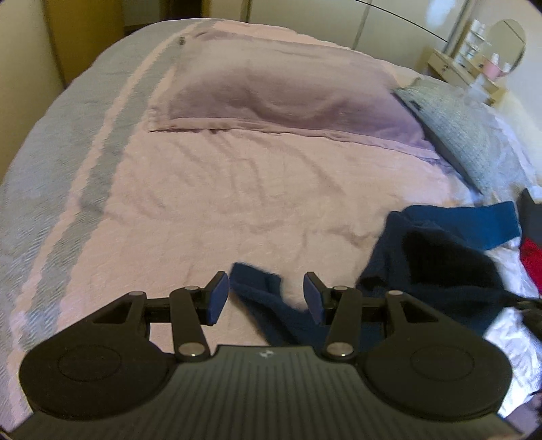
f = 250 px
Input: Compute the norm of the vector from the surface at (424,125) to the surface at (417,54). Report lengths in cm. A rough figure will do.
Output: 172 centimetres
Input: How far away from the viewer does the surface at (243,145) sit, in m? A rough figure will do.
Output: 0.51 metres
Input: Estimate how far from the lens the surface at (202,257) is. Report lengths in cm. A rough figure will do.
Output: 38 centimetres
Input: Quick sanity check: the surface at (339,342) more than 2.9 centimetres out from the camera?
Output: Yes
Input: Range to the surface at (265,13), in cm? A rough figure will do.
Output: 146 centimetres
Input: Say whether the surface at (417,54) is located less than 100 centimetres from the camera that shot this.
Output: No
